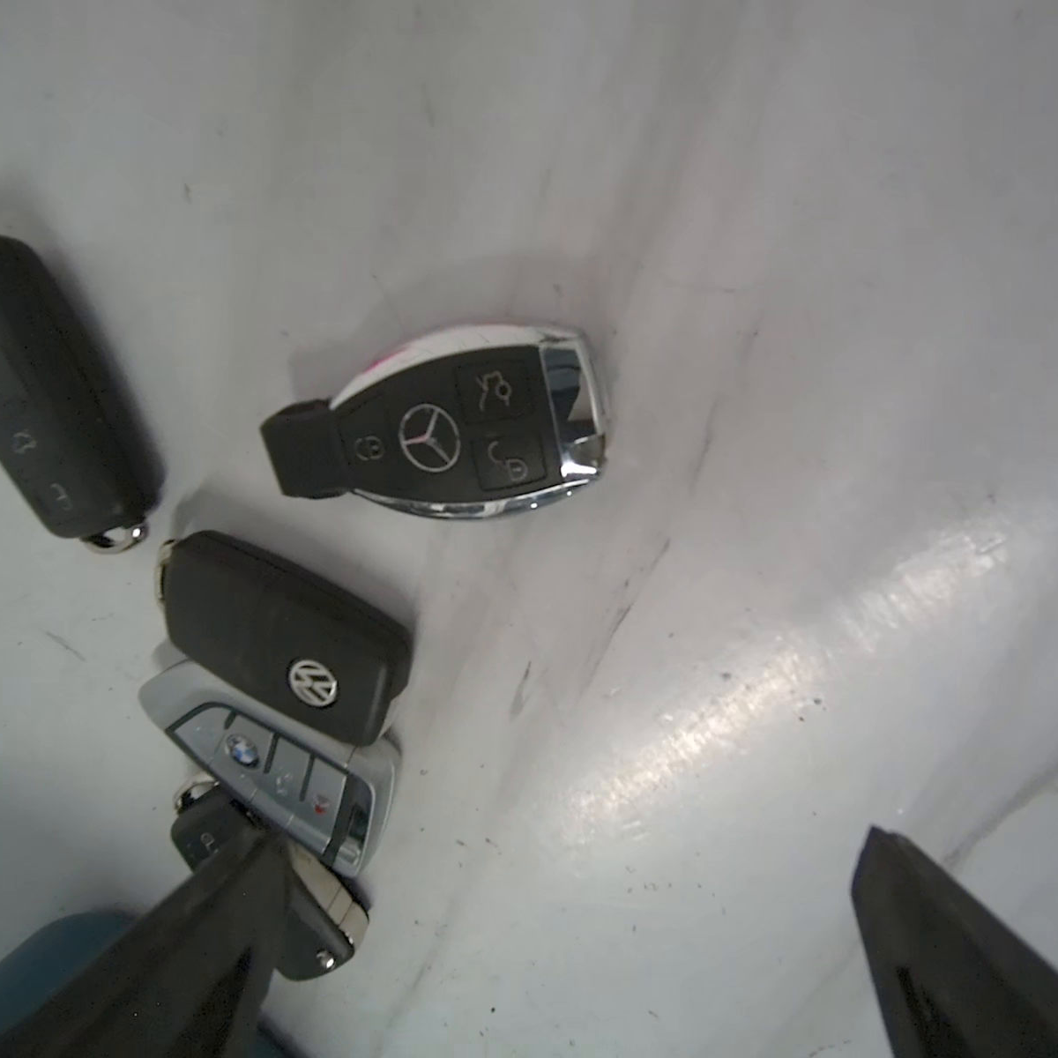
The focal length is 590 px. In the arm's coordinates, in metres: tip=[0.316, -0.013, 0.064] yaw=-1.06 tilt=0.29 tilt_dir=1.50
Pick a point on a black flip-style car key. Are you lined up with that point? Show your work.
Black flip-style car key: pixel (263, 622)
Where the gripper would land: (630, 691)
Offset right in the image ≈ -0.084 m
Offset up in the image ≈ 0.016 m
Image right, in the arm's axes = (cos(yaw), sin(yaw)) = (cos(-1.06), sin(-1.06)) = (0.489, -0.872)
Image up, in the arm's axes = (-sin(yaw), cos(yaw)) = (0.872, 0.489)
Move = offset right × image right + offset up × image up = -0.084 × (0.489, -0.872) + 0.016 × (0.872, 0.489) = (-0.027, 0.081) m
New position = tip + move = (0.316, -0.013) + (-0.027, 0.081) = (0.289, 0.068) m
Length of the move = √((-0.027)² + 0.081²) = 0.085 m
Lined up (within 0.02 m)? 0.085 ≥ 0.02, so no
